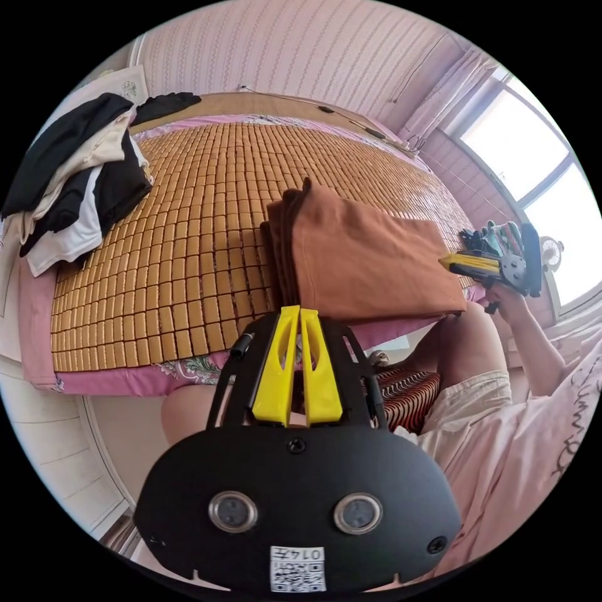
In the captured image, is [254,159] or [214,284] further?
[254,159]

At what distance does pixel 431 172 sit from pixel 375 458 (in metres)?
1.862

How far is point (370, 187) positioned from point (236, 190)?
0.480 meters

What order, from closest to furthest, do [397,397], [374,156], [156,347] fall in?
[156,347] → [397,397] → [374,156]

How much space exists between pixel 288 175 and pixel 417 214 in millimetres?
552

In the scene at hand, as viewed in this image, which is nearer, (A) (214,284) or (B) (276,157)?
(A) (214,284)

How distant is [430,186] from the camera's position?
81.3 cm

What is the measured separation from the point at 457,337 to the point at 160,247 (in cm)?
78.2

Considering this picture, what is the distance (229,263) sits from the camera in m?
0.310

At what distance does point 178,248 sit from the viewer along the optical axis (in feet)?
0.946

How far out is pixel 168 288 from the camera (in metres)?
0.265

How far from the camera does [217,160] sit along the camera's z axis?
1.292 feet

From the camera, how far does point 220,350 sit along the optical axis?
26.4 cm

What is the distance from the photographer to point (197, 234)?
30.7cm

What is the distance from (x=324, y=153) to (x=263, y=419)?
0.826 meters

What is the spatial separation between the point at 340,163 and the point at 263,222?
0.498 metres

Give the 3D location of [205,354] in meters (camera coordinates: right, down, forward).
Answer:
(-0.156, 0.077, 0.257)

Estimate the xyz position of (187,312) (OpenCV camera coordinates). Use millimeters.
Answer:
(-195, 9, 264)

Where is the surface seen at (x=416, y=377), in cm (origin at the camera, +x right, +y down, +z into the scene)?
(32.4, 20.1, 41.8)

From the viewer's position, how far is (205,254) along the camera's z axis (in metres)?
0.301

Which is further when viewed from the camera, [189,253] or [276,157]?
[276,157]

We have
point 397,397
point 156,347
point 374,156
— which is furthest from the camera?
point 374,156

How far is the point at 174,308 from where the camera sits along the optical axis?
0.848 feet
